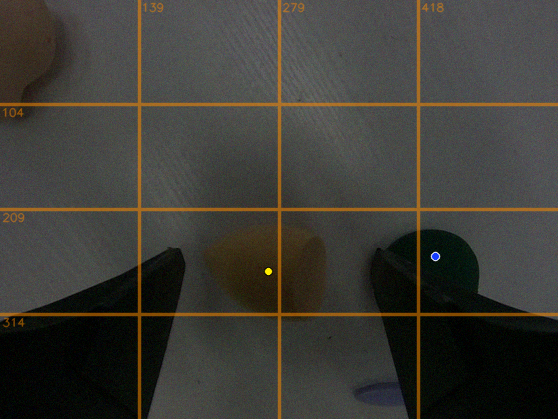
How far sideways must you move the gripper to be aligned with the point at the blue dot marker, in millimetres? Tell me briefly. Maybe 77 millimeters to the right.
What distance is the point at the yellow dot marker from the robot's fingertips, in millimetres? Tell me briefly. Roughly 18 millimeters.
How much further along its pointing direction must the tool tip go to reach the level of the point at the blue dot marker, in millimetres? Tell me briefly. Still 9 millimeters.
